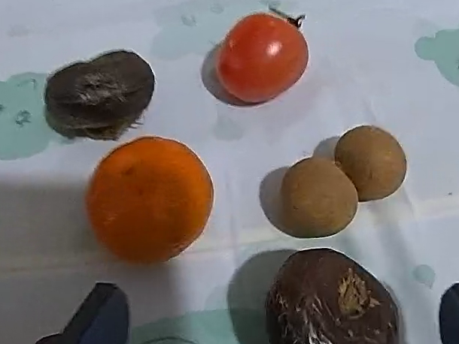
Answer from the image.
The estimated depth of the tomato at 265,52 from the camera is 6 inches.
